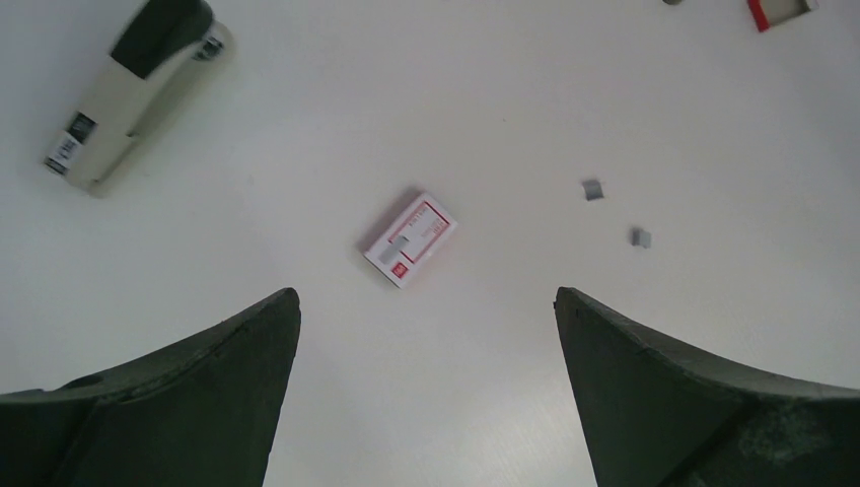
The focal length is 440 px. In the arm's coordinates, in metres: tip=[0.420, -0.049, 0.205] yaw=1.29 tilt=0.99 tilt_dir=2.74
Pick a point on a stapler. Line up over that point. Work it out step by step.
Stapler: at (174, 38)
Spot straight below the gripper: (385, 293)
Offset right in the picture ≈ -0.138 m
Offset up in the picture ≈ 0.160 m
Picture right, in the arm's axes = (cos(yaw), sin(yaw)) = (cos(1.29), sin(1.29)) = (0.277, 0.961)
Picture up, in the arm's axes = (-sin(yaw), cos(yaw)) = (-0.961, 0.277)
Move = offset right × picture right + offset up × picture up = -0.138 × (0.277, 0.961) + 0.160 × (-0.961, 0.277) = (-0.192, -0.088) m
Goal = tip + move = (0.420, -0.049) + (-0.192, -0.088) = (0.228, -0.137) m
Distance to move = √((-0.192)² + (-0.088)²) = 0.211 m
Lined up already (within 0.02 m)? 0.211 ≥ 0.02, so no
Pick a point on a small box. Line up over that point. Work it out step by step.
Small box: at (422, 227)
Spot straight below the gripper: (385, 293)
Offset right in the picture ≈ 0.027 m
Offset up in the picture ≈ 0.050 m
Picture right, in the arm's axes = (cos(yaw), sin(yaw)) = (cos(1.29), sin(1.29)) = (0.277, 0.961)
Picture up, in the arm's axes = (-sin(yaw), cos(yaw)) = (-0.961, 0.277)
Move = offset right × picture right + offset up × picture up = 0.027 × (0.277, 0.961) + 0.050 × (-0.961, 0.277) = (-0.041, 0.040) m
Goal = tip + move = (0.420, -0.049) + (-0.041, 0.040) = (0.379, -0.009) m
Distance to move = √((-0.041)² + 0.040²) = 0.057 m
Lined up already (within 0.02 m)? 0.057 ≥ 0.02, so no
